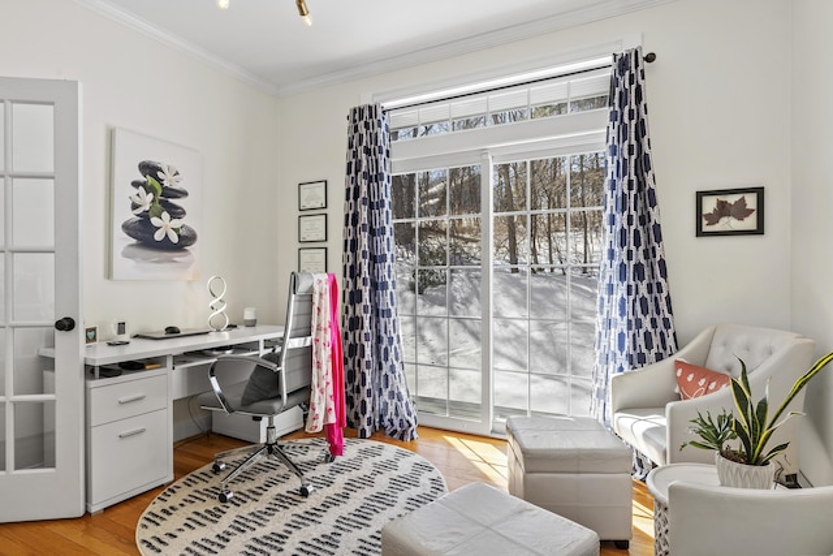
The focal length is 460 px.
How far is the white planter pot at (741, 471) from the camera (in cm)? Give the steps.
Opposite edges: (716, 469), (774, 479)
Real size ~ 17.8 cm
Size in pixels = sqrt((774 - 716)**2 + (479 - 469)**2) = 59 px
Distance from the camera = focal length * real size / size in pixels = 460 * 17.8 / 59 = 138.8 cm
